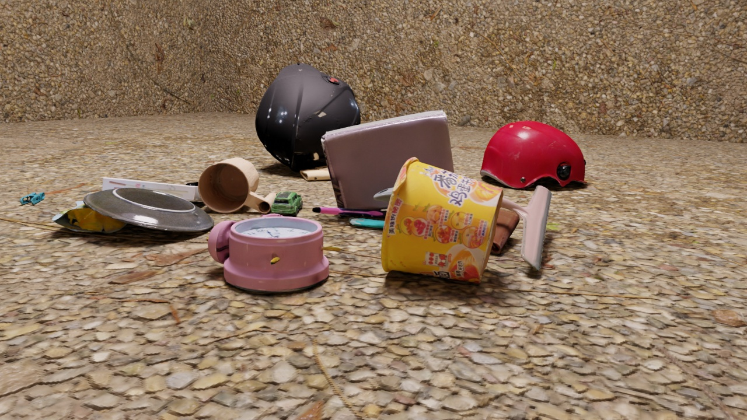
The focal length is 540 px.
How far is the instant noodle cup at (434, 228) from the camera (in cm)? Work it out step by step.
Opposite edges: (415, 157), (390, 271)
Physical size ≈ 13.2 cm
Apparent size = √((415 - 390)² + (271 - 157)²) = 117 px
Distance = focal length · physical size / apparent size = 540 · 13.2 / 117 = 60.9 cm
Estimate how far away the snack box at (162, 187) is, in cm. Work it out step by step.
Opposite edges: (102, 185), (199, 194)
Physical size ≈ 16.8 cm
Apparent size = √((199 - 102)² + (194 - 185)²) = 97 px
Distance = focal length · physical size / apparent size = 540 · 16.8 / 97 = 93.5 cm
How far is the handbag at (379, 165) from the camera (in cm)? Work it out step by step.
Opposite edges: (329, 175), (451, 149)
Physical size ≈ 20.0 cm
Apparent size = √((451 - 329)² + (175 - 149)²) = 125 px
Distance = focal length · physical size / apparent size = 540 · 20.0 / 125 = 86.4 cm
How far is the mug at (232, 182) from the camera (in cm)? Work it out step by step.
Opposite edges: (199, 193), (275, 193)
Physical size ≈ 13.2 cm
Apparent size = 275 - 199 = 76 px
Distance = focal length · physical size / apparent size = 540 · 13.2 / 76 = 93.8 cm
